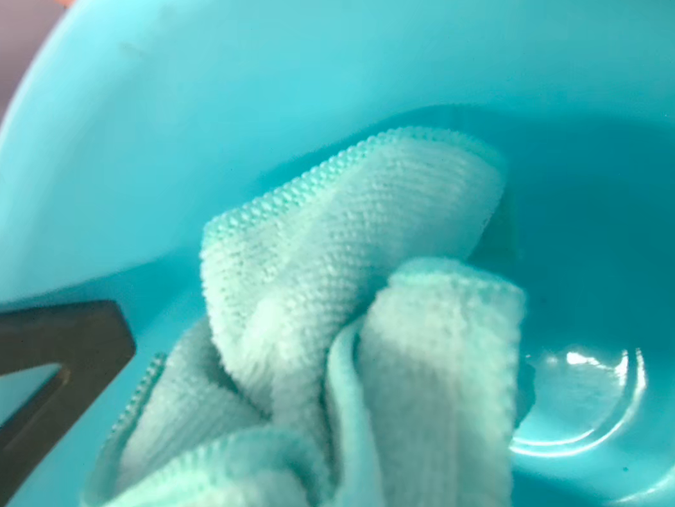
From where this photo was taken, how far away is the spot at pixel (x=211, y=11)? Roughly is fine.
Roughly 6 centimeters.
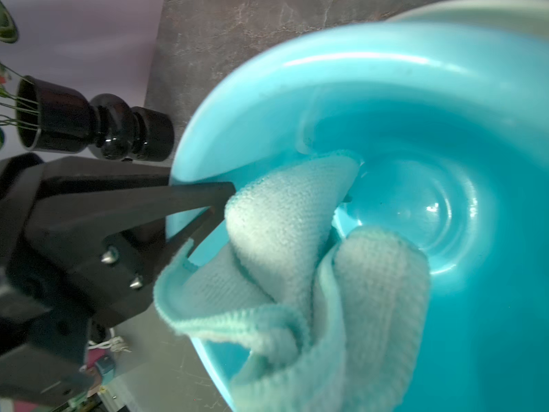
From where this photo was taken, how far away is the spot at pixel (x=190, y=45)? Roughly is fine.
Roughly 40 centimeters.
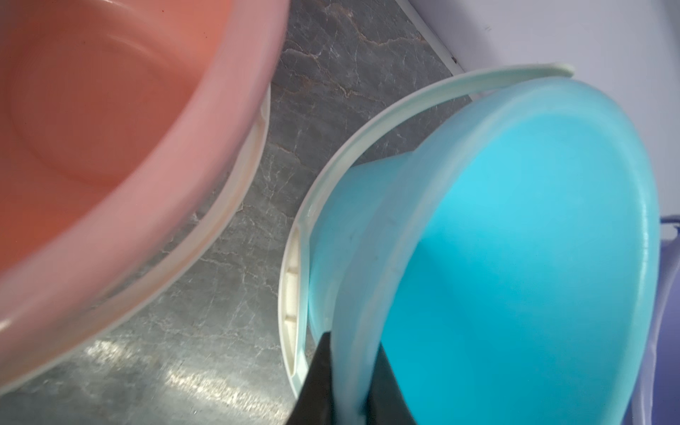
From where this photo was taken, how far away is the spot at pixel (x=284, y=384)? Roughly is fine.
Roughly 25 centimeters.
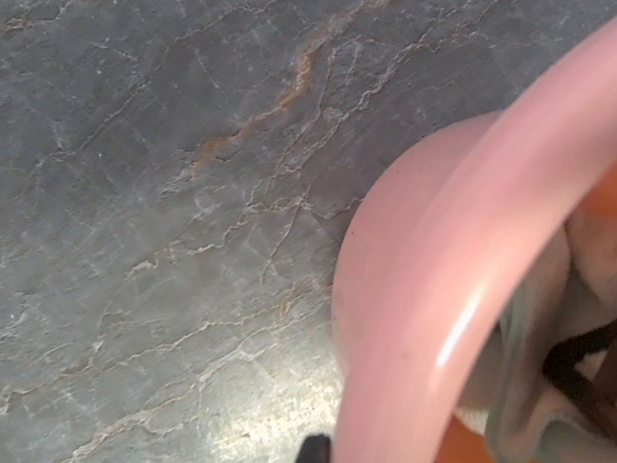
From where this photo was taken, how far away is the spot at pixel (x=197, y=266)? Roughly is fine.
Roughly 26 centimeters.
